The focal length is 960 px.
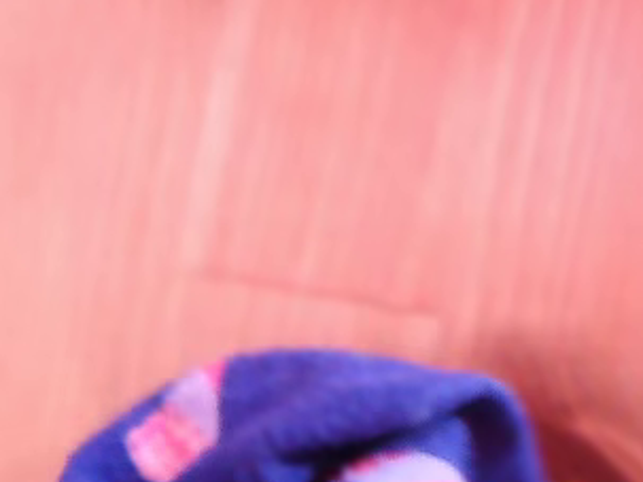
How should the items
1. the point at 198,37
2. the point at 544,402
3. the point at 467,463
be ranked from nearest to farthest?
the point at 467,463
the point at 544,402
the point at 198,37

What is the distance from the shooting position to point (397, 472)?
0.119 m

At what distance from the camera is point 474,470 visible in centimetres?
12.9

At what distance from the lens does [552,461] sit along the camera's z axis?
5.83 inches

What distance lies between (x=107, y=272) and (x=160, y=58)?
3.9cm

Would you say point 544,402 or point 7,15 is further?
point 7,15

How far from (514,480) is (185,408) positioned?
0.156 ft

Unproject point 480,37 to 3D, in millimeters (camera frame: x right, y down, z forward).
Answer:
(25, -32, 160)

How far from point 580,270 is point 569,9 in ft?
0.134

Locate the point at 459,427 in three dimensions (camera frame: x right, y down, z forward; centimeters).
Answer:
(1.8, 2.5, 12.9)

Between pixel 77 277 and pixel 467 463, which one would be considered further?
pixel 77 277

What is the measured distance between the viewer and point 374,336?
6.16 inches

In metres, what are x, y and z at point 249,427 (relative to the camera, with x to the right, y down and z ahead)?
(-0.010, 0.026, 0.131)

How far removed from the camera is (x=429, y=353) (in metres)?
0.154

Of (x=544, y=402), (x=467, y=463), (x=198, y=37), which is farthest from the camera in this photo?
(x=198, y=37)

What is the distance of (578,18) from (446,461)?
2.96 inches

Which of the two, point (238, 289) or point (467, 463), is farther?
point (238, 289)

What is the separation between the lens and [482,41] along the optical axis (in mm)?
160

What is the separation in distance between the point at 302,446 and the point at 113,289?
0.188ft

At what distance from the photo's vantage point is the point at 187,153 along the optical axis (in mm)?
168

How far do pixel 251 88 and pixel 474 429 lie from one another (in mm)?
71

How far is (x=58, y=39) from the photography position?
0.176 metres

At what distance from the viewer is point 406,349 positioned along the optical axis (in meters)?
0.155
